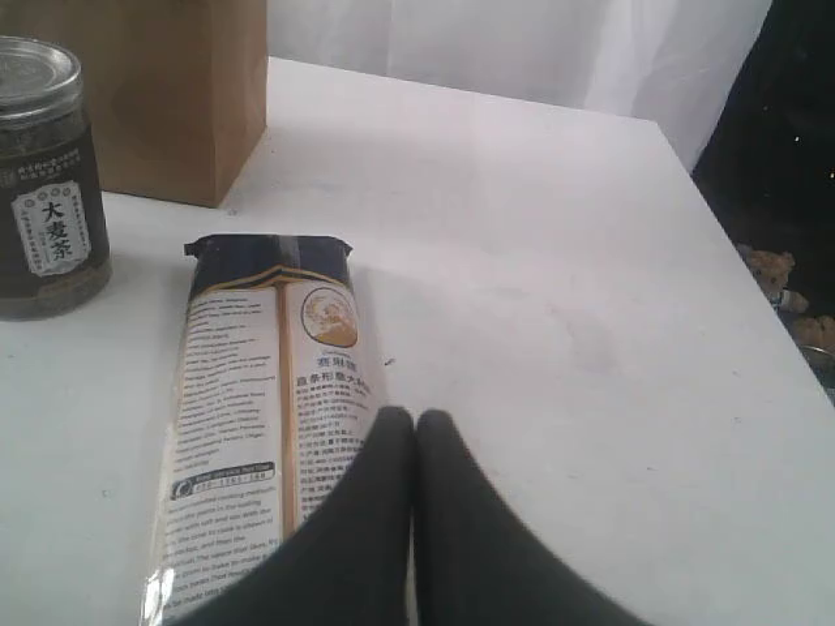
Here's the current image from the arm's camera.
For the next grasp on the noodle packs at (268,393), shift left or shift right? left
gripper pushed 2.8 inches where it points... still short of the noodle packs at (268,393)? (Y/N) Y
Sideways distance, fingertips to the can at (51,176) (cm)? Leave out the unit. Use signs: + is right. -17
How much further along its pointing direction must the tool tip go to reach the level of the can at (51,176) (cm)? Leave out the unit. 20
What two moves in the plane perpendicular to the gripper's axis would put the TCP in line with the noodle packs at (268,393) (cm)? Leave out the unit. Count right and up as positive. -6, -7
